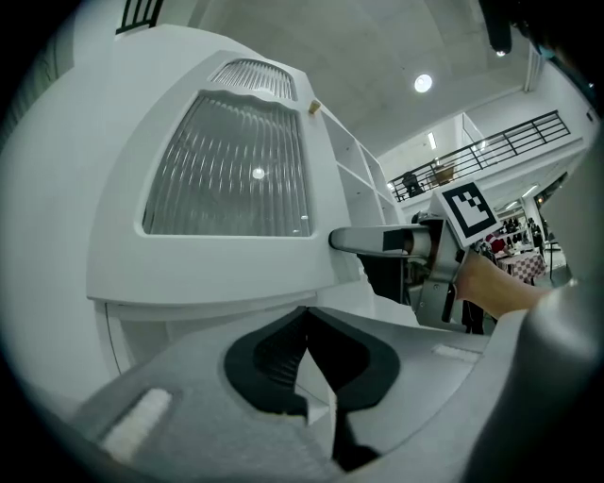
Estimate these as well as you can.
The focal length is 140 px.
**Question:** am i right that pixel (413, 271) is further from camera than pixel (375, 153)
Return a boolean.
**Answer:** false

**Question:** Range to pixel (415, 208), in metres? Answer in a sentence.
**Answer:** Relative to the camera, pixel (415, 208) sits at a depth of 3.31m.

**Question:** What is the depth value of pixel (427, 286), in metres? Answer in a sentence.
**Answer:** Measured from the camera, pixel (427, 286) is 0.12m away.

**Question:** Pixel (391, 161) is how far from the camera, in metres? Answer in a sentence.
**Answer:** The camera depth at pixel (391, 161) is 4.53m.

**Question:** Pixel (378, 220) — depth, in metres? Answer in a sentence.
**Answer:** Measured from the camera, pixel (378, 220) is 0.52m away.

